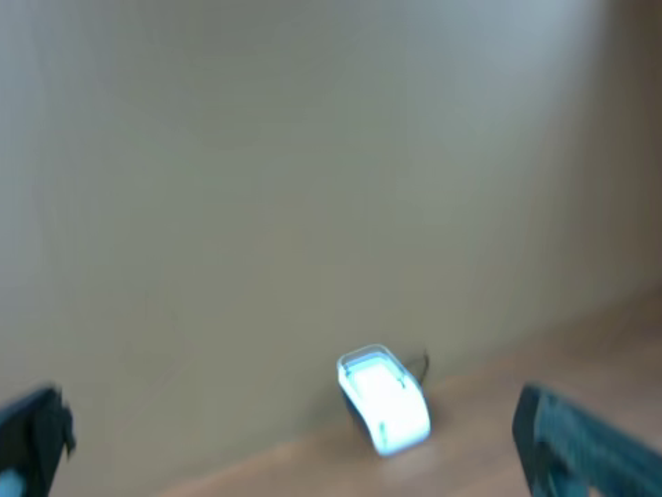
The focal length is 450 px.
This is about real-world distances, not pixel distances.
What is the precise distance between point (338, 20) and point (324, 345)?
51.3cm

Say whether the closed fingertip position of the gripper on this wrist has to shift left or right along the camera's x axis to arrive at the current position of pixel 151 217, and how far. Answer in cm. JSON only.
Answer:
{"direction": "left", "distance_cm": 24.9}

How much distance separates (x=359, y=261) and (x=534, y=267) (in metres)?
0.344

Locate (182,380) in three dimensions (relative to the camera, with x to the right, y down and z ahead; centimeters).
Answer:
(-22.5, 19.9, 65.8)

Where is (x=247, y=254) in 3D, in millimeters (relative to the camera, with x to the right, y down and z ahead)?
(-129, 10, 676)

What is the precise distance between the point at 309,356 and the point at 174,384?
214 millimetres

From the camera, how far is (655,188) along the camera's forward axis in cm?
91.2

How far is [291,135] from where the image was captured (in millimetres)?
682

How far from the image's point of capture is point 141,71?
601mm

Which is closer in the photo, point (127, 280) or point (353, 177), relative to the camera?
point (127, 280)

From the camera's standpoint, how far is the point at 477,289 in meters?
0.817

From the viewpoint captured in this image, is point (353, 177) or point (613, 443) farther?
point (353, 177)

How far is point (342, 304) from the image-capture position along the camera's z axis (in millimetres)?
736

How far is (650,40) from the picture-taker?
878mm

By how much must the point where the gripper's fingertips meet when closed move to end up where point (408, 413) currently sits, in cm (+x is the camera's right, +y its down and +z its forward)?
(11.6, 19.4, 53.3)

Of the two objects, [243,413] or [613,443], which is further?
[243,413]

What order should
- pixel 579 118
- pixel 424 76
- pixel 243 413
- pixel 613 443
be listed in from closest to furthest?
pixel 613 443 → pixel 243 413 → pixel 424 76 → pixel 579 118

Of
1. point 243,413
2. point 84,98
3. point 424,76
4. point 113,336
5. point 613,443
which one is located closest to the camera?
point 613,443

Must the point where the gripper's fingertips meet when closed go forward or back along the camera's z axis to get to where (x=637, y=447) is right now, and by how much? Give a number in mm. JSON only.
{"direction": "back", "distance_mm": 25}

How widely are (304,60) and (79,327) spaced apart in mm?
513

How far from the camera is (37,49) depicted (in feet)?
1.820

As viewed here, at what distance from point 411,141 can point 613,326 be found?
1.553 feet

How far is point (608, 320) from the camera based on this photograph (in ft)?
2.740

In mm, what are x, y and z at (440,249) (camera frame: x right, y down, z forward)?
(186, 1, 786)

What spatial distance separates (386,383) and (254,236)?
29.0 cm

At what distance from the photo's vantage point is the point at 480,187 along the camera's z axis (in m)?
0.802

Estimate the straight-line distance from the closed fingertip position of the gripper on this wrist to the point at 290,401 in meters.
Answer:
0.662
